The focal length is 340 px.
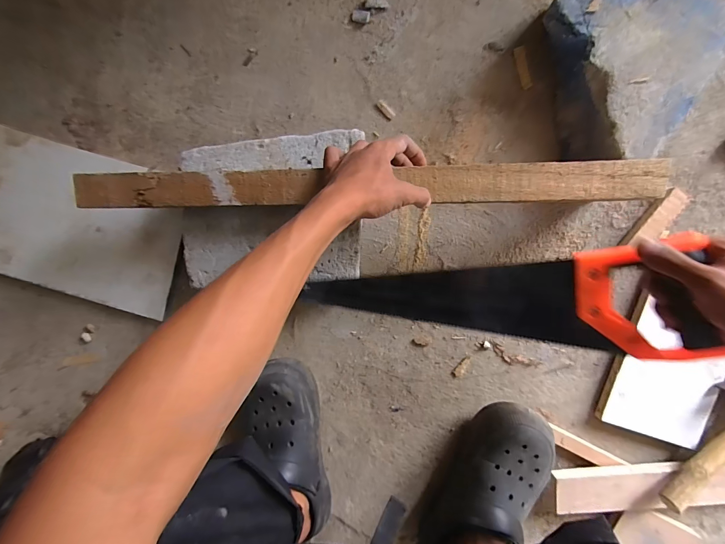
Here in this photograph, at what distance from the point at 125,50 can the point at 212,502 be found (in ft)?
2.147

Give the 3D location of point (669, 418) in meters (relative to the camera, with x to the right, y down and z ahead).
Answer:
(0.445, 0.212, 0.488)

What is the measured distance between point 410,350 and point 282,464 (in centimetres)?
23.5

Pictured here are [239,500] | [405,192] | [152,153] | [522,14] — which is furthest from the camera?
[152,153]

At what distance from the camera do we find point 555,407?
1.668 ft

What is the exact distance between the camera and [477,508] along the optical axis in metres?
0.437

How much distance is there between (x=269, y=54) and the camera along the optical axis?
1.660 ft

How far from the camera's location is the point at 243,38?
0.507m

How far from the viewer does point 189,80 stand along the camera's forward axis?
514mm

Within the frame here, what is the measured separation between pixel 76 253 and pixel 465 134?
24.20 inches

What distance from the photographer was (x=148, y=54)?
52.1 cm

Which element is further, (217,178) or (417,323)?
(417,323)

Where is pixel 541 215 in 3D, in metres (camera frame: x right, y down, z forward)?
(0.260, -0.081, 0.488)

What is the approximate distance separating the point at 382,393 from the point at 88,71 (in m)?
0.682

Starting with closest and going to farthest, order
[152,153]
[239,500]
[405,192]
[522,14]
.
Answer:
[405,192] < [239,500] < [522,14] < [152,153]

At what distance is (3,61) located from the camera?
1.794 ft

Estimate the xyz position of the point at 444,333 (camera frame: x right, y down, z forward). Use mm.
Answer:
(125, 93, 511)

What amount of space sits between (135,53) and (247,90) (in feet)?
0.623

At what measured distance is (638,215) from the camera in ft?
1.573

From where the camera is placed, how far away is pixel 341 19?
19.44 inches

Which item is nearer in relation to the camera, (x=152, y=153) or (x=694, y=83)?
(x=694, y=83)

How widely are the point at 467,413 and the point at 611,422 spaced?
0.668ft

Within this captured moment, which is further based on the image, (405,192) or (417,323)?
(417,323)
